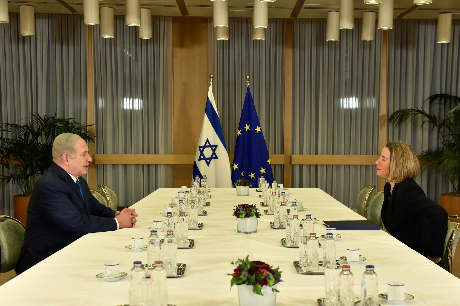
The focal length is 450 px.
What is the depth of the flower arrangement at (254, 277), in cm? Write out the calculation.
Opposite edges: (230, 263), (280, 275)
True size ~ 17.5 cm
Apparent size = sqrt((280 - 230)**2 + (275 - 263)**2) = 51 px
Depth = focal length * true size / apparent size = 450 * 17.5 / 51 = 154.4 cm
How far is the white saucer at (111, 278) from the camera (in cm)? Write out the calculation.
Opposite edges: (96, 276), (127, 274)
True size ~ 13.8 cm
Apparent size = sqrt((127 - 96)**2 + (276 - 274)**2) = 31 px
Depth = focal length * true size / apparent size = 450 * 13.8 / 31 = 200.3 cm
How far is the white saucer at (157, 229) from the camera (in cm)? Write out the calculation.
Opposite edges: (148, 228), (163, 230)
True size ~ 9.8 cm
Apparent size = sqrt((163 - 148)**2 + (230 - 228)**2) = 15 px
Depth = focal length * true size / apparent size = 450 * 9.8 / 15 = 294.0 cm
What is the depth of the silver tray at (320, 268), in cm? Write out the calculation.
Opposite edges: (295, 267), (340, 266)
True size ~ 21.1 cm
Apparent size = sqrt((340 - 295)**2 + (267 - 266)**2) = 45 px
Depth = focal length * true size / apparent size = 450 * 21.1 / 45 = 211.0 cm
